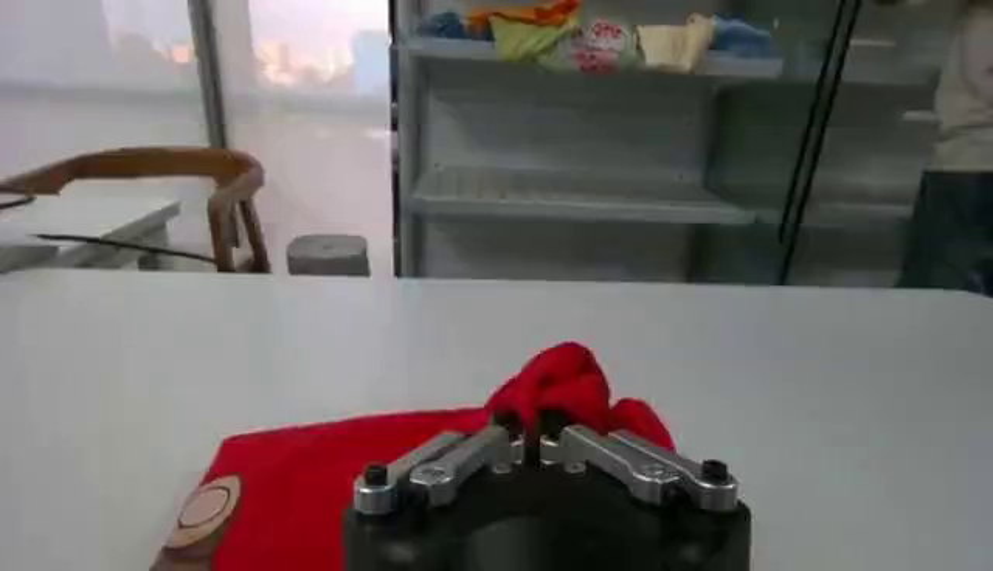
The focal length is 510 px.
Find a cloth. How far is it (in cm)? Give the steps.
Position in the image: (674, 44)
Edge pixels: (644, 53), (710, 39)
Apparent size = √((710 - 644)² + (53 - 39)²) = 67 px
Actual size ≈ 15.3 cm
Depth = focal length · actual size / apparent size = 510 · 15.3 / 67 = 116.5 cm
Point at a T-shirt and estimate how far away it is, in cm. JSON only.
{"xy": [964, 100], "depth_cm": 112.9}
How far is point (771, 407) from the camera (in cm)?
40.0
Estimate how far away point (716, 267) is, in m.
1.575
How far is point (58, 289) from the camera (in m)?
0.536
